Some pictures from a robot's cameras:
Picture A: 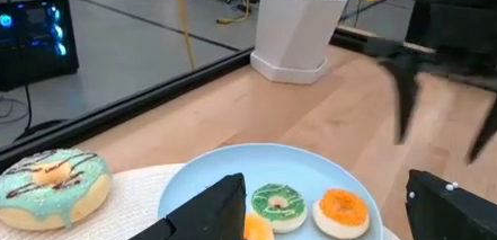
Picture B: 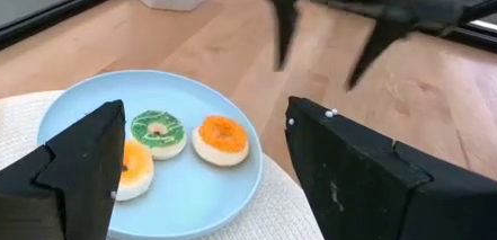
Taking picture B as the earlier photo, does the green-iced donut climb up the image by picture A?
no

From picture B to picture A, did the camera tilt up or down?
up

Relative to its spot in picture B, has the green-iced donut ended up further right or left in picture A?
right

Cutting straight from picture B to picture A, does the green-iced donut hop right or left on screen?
right

